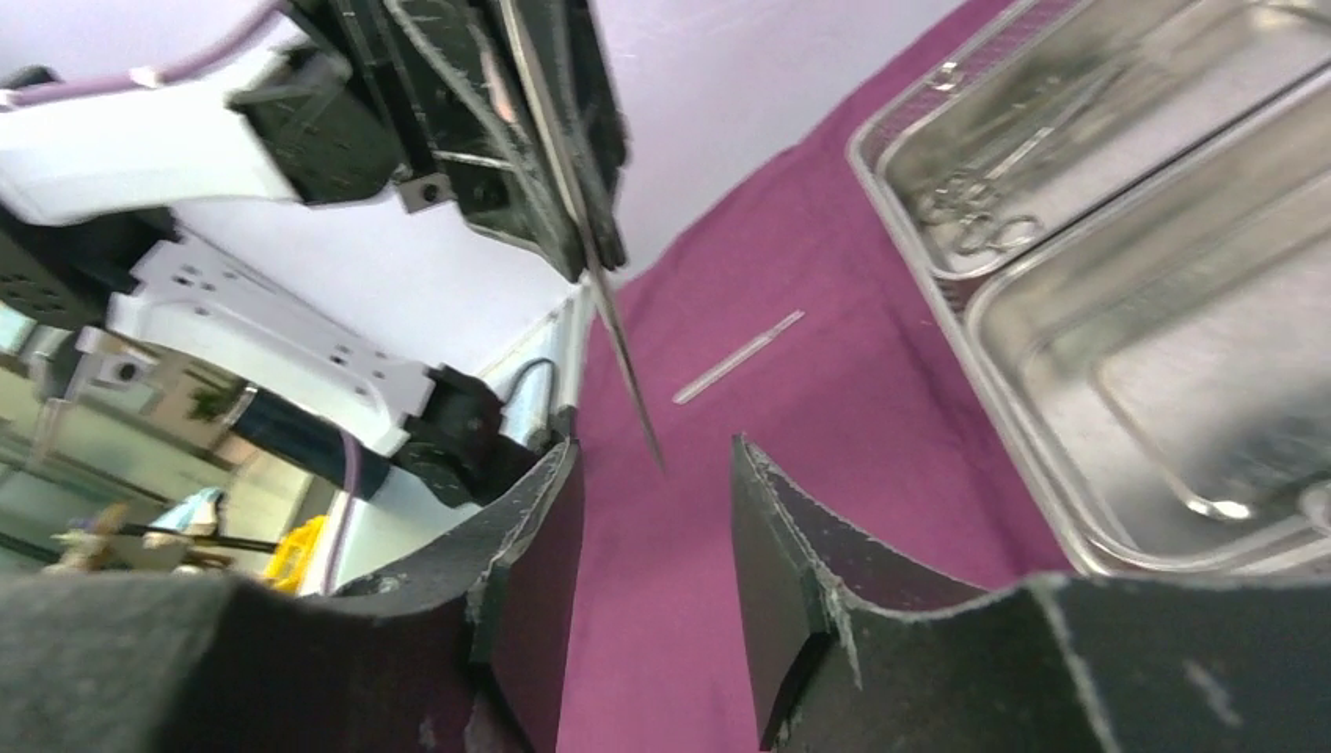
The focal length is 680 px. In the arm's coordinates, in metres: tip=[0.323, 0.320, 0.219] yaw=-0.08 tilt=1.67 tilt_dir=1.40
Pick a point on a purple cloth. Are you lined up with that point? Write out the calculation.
Purple cloth: pixel (848, 399)
Spot straight below the gripper: (1005, 720)
Offset right in the picture ~ -0.027 m
Offset up in the picture ~ 0.194 m
Picture right, in the arm's axes = (cos(yaw), sin(yaw)) = (cos(-0.08), sin(-0.08)) = (0.997, -0.080)
Picture up, in the arm's axes = (-sin(yaw), cos(yaw)) = (0.080, 0.997)
Move = offset right * picture right + offset up * picture up = -0.027 * (0.997, -0.080) + 0.194 * (0.080, 0.997) = (-0.011, 0.196) m
Goal = tip + move = (0.323, 0.320) + (-0.011, 0.196) = (0.312, 0.516) m
Length of the move = sqrt((-0.011)**2 + 0.196**2) = 0.196 m
Lined up (within 0.02 m)? 0.196 >= 0.02, so no
